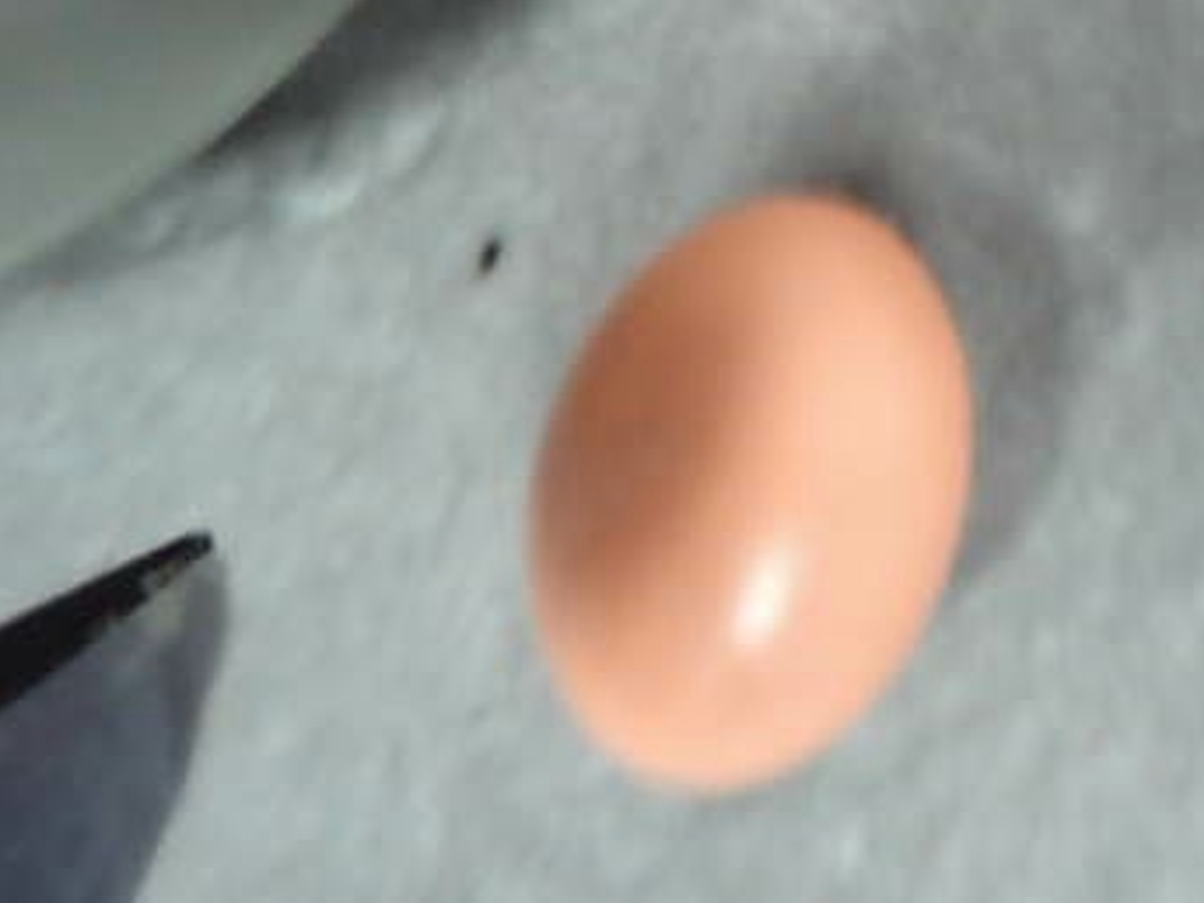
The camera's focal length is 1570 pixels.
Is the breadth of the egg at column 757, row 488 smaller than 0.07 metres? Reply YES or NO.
YES.
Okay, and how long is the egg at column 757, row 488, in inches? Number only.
2.4
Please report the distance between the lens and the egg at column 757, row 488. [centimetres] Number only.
14.6
